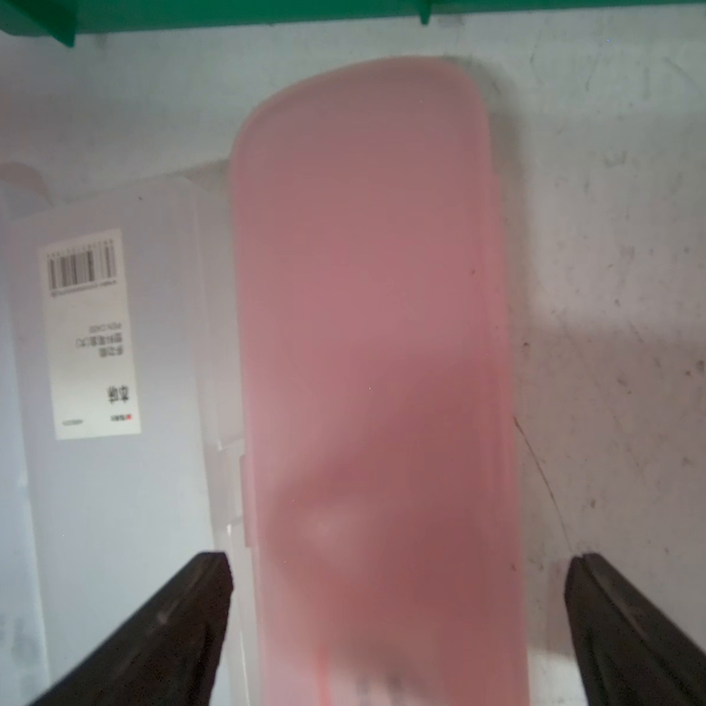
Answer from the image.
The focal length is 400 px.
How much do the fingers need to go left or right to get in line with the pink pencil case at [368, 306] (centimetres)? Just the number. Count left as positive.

+1.3

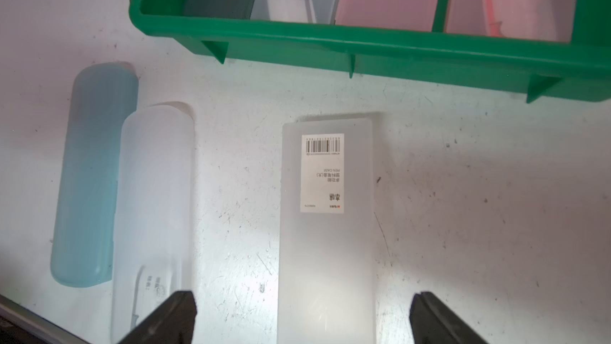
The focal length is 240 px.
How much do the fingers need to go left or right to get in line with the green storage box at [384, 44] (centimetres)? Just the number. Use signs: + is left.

-4.4

